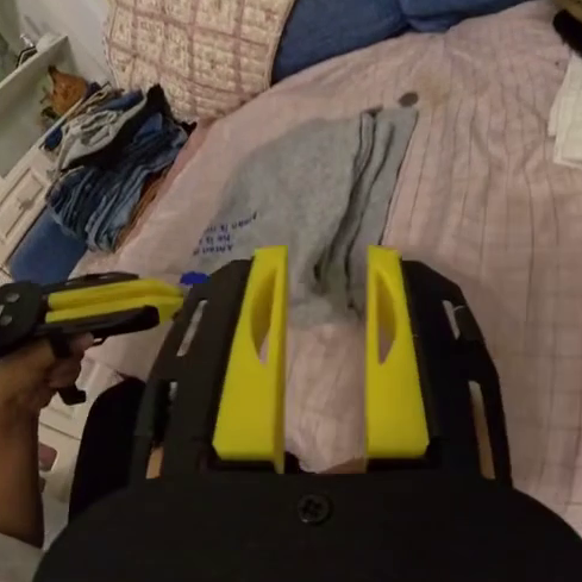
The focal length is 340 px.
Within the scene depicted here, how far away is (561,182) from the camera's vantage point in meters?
0.186

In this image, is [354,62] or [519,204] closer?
[519,204]

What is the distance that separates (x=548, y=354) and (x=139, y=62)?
1211mm

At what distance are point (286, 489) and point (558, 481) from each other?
170 mm

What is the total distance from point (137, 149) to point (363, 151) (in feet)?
2.403

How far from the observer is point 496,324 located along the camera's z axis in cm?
18.4

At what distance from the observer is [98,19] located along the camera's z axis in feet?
3.755

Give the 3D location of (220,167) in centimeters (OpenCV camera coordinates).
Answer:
(-14.0, -23.3, 61.5)

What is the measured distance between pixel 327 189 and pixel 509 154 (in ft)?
0.606

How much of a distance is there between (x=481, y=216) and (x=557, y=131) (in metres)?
0.101

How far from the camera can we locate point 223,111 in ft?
2.700

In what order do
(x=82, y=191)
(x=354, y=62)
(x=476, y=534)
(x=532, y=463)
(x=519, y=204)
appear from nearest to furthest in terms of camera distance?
(x=476, y=534) → (x=532, y=463) → (x=519, y=204) → (x=354, y=62) → (x=82, y=191)

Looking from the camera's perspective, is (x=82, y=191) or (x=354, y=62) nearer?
(x=354, y=62)

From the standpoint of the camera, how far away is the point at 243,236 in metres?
0.394

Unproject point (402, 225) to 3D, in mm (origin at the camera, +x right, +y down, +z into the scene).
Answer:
(93, -55, 268)

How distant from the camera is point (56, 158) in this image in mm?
834

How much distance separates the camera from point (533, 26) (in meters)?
0.290

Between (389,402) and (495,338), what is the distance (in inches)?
5.97

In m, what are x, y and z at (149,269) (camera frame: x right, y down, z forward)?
(-0.237, -0.032, 0.540)

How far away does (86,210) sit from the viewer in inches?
31.92

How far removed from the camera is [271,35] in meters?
0.583

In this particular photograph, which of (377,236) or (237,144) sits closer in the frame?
(377,236)

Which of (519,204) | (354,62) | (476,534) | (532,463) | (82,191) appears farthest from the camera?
(82,191)
